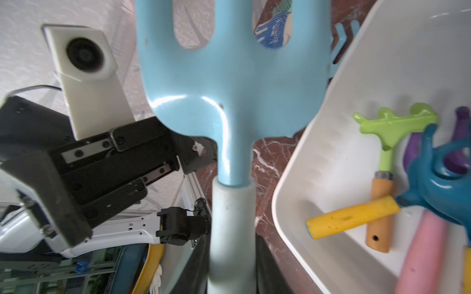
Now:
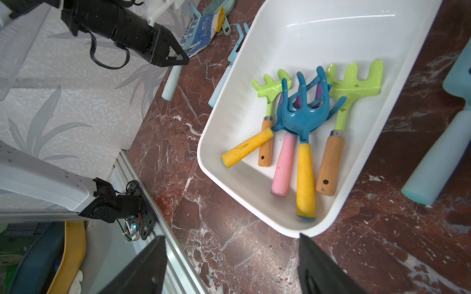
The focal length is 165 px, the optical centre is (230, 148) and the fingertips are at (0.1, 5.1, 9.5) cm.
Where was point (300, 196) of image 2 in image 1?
out of view
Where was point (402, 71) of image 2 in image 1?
out of view
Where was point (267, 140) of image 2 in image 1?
[385, 216]
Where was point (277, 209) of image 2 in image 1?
out of view
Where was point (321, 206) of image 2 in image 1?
out of view
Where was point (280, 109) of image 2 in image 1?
[414, 168]
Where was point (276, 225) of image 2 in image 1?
out of view
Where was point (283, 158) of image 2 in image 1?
[423, 256]
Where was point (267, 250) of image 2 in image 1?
out of view
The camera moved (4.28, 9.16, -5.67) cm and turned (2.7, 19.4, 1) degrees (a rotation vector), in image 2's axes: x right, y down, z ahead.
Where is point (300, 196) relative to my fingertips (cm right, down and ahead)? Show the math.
Same point in image 1: out of view, so can't triangulate
Estimated depth ≈ 23.6 cm
Right of the camera ≈ 10.0 cm
Down from the camera ≈ 6.4 cm
From the fingertips = (right, down, depth) - fingertips = (10.0, 6.4, 23.6) - (0.1, 5.1, 9.5) = (9.9, 1.3, 14.1) cm
Between the fingers? no
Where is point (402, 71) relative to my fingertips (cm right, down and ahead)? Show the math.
Same point in image 1: out of view, so can't triangulate
Estimated depth ≈ 17.2 cm
Right of the camera ≈ 18.0 cm
Down from the camera ≈ -7.5 cm
From the fingertips = (right, down, depth) - fingertips = (18.0, -7.5, 17.2) - (0.1, 5.1, 9.5) = (17.9, -12.6, 7.7) cm
Between the fingers? no
